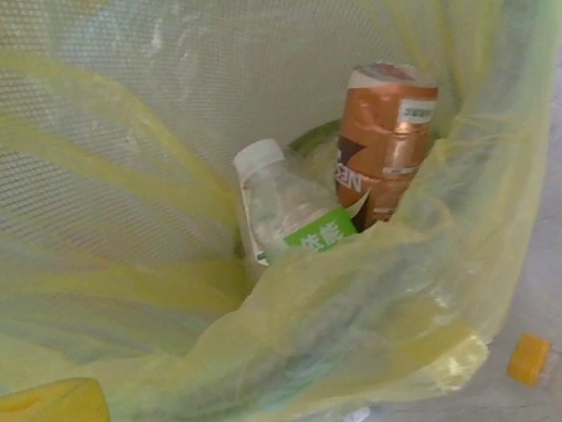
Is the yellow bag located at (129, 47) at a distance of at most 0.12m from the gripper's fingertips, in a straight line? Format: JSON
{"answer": false}
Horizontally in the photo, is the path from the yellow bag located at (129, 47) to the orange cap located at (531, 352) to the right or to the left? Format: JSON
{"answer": "right"}
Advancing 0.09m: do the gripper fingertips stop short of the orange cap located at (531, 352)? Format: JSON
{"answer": true}
